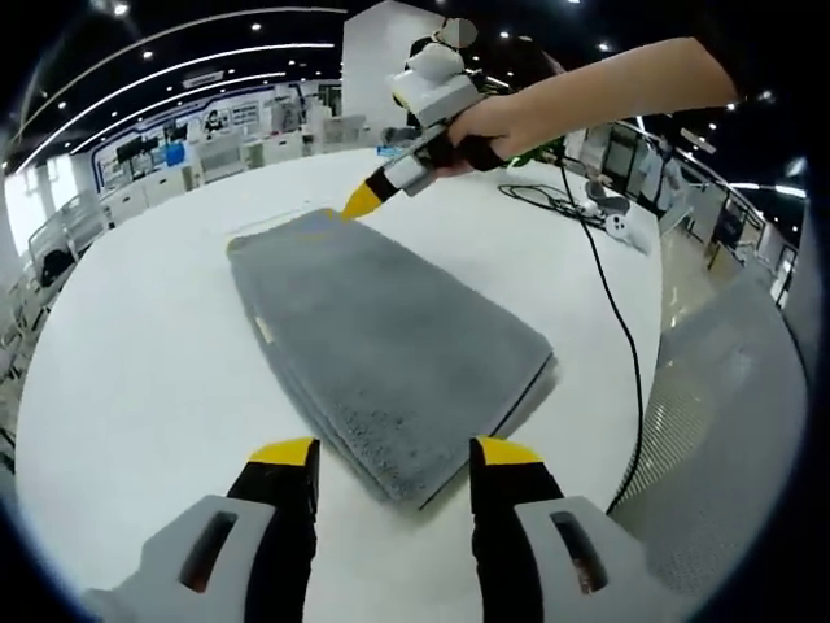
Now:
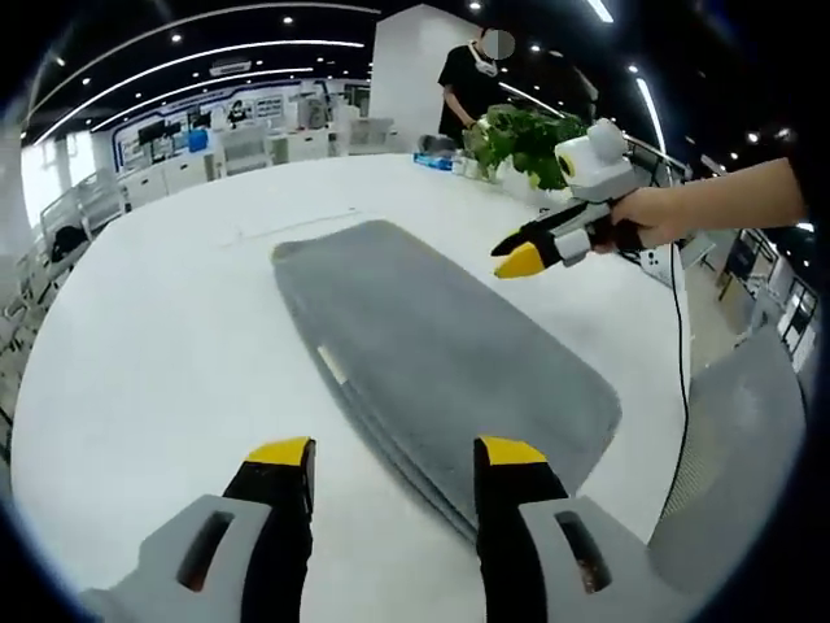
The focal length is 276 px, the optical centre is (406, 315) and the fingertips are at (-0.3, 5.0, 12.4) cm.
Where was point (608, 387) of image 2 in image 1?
[543, 339]
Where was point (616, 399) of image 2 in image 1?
[548, 347]
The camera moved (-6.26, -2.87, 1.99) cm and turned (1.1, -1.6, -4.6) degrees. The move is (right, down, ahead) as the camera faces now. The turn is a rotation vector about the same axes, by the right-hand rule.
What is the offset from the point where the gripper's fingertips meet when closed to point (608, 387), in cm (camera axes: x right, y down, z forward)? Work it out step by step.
Match in image 1: (543, 339)
Lens distortion: too large to triangulate
Estimated depth ≈ 20.4 cm
Right of the camera ≈ 19.3 cm
Down from the camera ≈ 6.8 cm
From the fingertips = (right, down, depth) - fingertips = (19.3, 6.8, 20.4) - (-0.3, 5.0, 12.4) = (19.6, 1.8, 8.0) cm
Would the fingertips close on that exact spot? no
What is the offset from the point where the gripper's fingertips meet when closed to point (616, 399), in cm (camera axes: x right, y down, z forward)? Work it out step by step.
Match in image 1: (548, 347)
Lens distortion: too large to triangulate
Estimated depth ≈ 19.3 cm
Right of the camera ≈ 19.6 cm
Down from the camera ≈ 7.8 cm
From the fingertips = (right, down, depth) - fingertips = (19.6, 7.8, 19.3) - (-0.3, 5.0, 12.4) = (19.9, 2.8, 6.9) cm
Would the fingertips close on that exact spot? no
